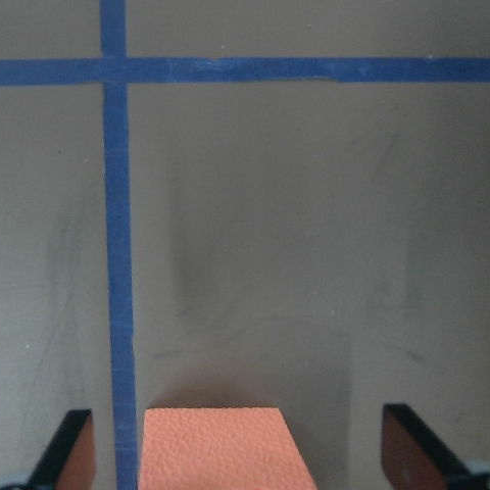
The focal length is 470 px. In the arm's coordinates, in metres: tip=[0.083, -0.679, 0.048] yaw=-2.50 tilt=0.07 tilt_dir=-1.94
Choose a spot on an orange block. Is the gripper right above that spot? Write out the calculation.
Orange block: pixel (195, 448)
Spot straight below the gripper: (221, 372)
Offset right in the picture ≈ -0.013 m
Offset up in the picture ≈ -0.018 m
Picture right, in the arm's axes = (cos(yaw), sin(yaw)) = (cos(-2.50), sin(-2.50)) = (-0.801, -0.598)
Picture up, in the arm's axes = (-sin(yaw), cos(yaw)) = (0.598, -0.801)
Move = offset right · picture right + offset up · picture up = -0.013 · (-0.801, -0.598) + (-0.018) · (0.598, -0.801) = (0.000, 0.022) m
Target = tip + move = (0.083, -0.679) + (0.000, 0.022) = (0.083, -0.657) m
Distance to move = √(0.000² + 0.022²) = 0.022 m
Lined up (within 0.02 m)? 0.022 ≥ 0.02, so no
